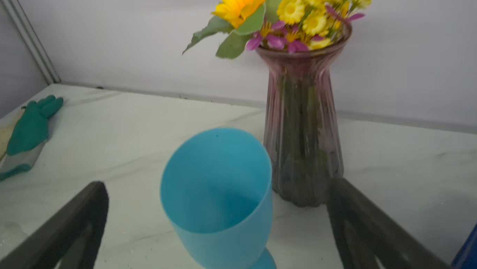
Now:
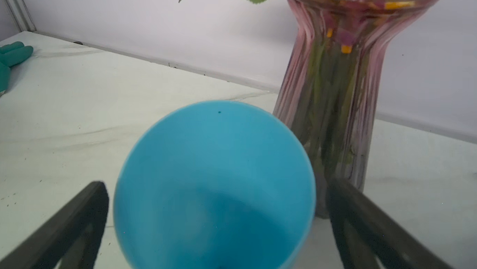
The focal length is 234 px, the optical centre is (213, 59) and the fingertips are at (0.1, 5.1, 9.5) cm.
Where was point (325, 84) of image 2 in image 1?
[291, 105]
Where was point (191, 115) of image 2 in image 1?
[197, 144]
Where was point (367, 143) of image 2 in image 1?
[335, 142]
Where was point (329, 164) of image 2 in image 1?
[308, 161]
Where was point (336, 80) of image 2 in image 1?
[298, 102]
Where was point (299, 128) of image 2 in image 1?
[281, 137]
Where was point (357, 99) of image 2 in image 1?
[317, 111]
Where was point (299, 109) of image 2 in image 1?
[279, 124]
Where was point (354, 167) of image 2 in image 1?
[327, 162]
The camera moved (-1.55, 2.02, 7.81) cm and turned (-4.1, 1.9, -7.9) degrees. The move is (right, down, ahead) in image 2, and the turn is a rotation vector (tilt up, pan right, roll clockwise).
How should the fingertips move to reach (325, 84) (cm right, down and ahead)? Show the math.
Match in image 1: (291, 105)
Lens distortion: small
Without the rotation = (291, 105) rotated by (4.1, -1.9, 7.9) degrees = (276, 97)
Disparity in x = 276 - 325 = -49 px
Pixels from centre = 276 - 213 = 63 px
Depth = (focal length · move right - pixels from centre · move ahead) / disparity = (234 · (-1.55) - 63 · 7.81) / (-49) = (-362.7 - 492.03) / (-49) = -854.73 / (-49) = 17.4 cm
Right of the camera = (x - centre x) · depth / focal length = (325 - 213) · 17.4 / 234 = 8.3 cm
Down from the camera = (y - centre y) · depth / focal length = (84 - 59) · 17.4 / 234 = 1.9 cm
From the fingertips = (right, down, depth) - fingertips = (8.3, 1.9, 17.4) - (0.1, 5.1, 9.5) = (8.2, -3.2, 7.9) cm
Between the fingers? no
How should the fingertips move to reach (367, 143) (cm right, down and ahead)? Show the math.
Match in image 1: (335, 142)
Lens distortion: small
Without the rotation = (335, 142) rotated by (4.1, -1.9, 7.9) degrees = (312, 137)
Disparity in x = 312 - 367 = -55 px
Pixels from centre = 312 - 213 = 99 px
Depth = (focal length · move right - pixels from centre · move ahead) / disparity = (234 · (-1.55) - 99 · 7.81) / (-55) = (-362.7 - 773.19) / (-55) = -1135.89 / (-55) = 20.7 cm
Right of the camera ≈ 13.7 cm
Down from the camera ≈ 7.0 cm
From the fingertips = (right, down, depth) - fingertips = (13.7, 7.0, 20.7) - (0.1, 5.1, 9.5) = (13.6, 1.9, 11.2) cm
Between the fingers? no
